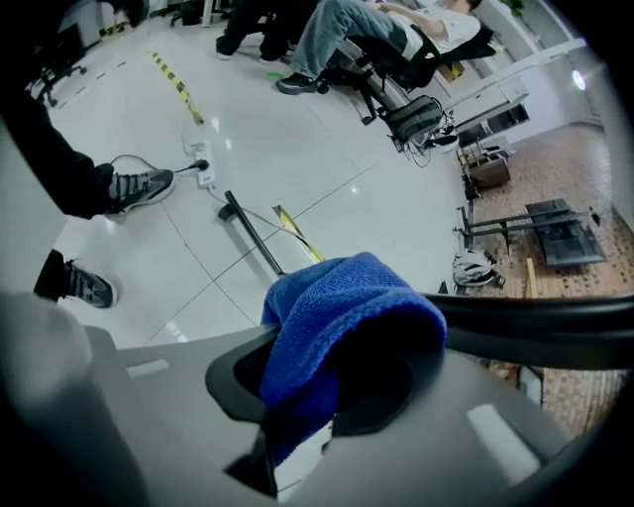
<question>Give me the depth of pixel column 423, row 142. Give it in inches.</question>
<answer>38.9in or so.</answer>
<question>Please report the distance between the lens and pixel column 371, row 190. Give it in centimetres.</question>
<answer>It's 67.0cm away.</answer>
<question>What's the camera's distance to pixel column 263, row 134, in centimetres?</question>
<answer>Roughly 48.6cm from the viewpoint.</answer>
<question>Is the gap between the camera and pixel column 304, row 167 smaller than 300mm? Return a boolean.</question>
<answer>false</answer>
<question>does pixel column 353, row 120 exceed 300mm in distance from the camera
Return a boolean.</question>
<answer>true</answer>
